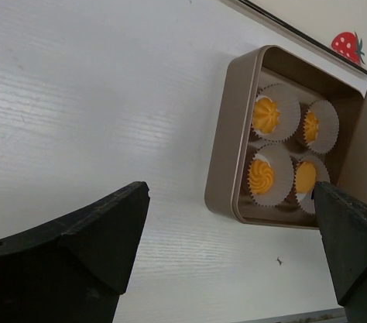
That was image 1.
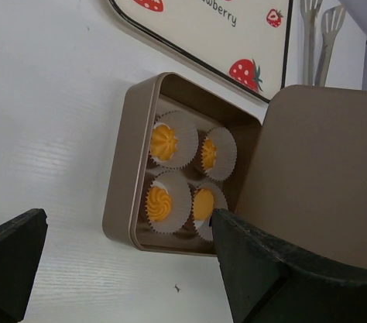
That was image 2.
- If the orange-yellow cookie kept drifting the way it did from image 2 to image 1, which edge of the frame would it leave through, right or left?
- right
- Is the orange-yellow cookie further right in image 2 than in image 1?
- no
